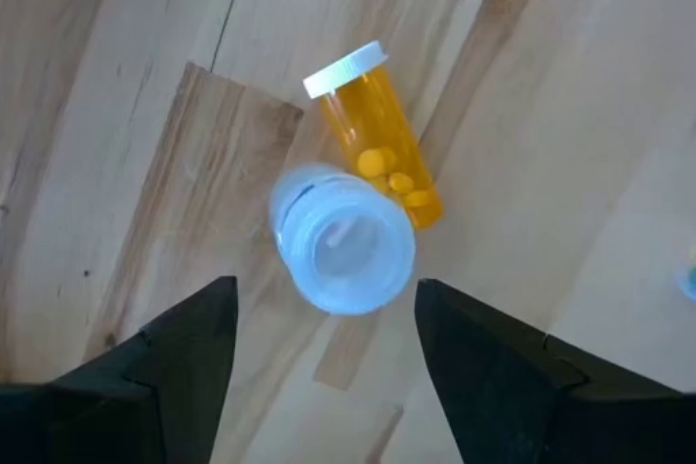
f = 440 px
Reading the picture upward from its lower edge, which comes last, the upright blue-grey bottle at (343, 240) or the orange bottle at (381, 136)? The orange bottle.
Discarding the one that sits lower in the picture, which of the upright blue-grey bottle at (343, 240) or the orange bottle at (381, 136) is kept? The orange bottle.
